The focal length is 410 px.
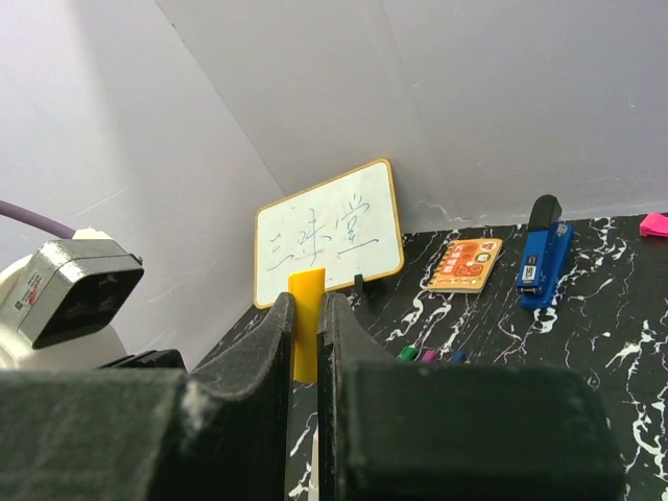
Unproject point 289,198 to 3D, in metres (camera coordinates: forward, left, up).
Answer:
(0.795, 0.087, 0.107)

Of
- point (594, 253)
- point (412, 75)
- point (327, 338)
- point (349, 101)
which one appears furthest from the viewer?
point (349, 101)

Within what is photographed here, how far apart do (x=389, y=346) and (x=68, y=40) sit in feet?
2.289

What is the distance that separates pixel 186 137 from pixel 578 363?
2.403 feet

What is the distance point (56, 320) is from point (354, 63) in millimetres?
578

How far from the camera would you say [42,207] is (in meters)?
0.632

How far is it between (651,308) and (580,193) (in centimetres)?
20.4

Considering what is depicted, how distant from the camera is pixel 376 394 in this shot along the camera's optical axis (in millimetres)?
39

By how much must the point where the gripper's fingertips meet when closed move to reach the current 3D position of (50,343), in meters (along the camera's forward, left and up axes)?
(0.020, 0.111, -0.021)

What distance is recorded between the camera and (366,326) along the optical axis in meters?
0.591

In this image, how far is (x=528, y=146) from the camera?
548 millimetres

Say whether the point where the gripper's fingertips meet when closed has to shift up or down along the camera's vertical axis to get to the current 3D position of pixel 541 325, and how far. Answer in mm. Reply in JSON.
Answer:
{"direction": "down", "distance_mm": 59}

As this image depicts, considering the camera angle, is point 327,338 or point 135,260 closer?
point 327,338

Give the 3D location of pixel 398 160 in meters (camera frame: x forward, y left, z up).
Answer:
(0.694, -0.107, 0.159)

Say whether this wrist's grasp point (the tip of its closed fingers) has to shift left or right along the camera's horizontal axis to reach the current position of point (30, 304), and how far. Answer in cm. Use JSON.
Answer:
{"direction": "left", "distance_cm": 11.1}

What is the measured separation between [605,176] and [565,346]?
24.5 centimetres

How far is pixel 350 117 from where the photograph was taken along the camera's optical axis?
0.695m

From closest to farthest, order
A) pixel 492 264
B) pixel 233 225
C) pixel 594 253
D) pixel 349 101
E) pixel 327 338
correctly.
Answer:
1. pixel 327 338
2. pixel 594 253
3. pixel 492 264
4. pixel 349 101
5. pixel 233 225

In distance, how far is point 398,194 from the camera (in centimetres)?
73.8

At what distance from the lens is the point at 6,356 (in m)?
0.158

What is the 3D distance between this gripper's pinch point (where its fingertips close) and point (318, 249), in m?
0.566

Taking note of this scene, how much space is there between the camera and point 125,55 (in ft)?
2.355

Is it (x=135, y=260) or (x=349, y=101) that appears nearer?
(x=135, y=260)

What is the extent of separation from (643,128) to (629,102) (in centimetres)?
3.4

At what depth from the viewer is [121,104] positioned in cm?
71.1

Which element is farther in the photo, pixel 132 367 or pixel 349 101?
pixel 349 101

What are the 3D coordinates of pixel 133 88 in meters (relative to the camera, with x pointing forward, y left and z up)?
(0.724, 0.359, 0.296)
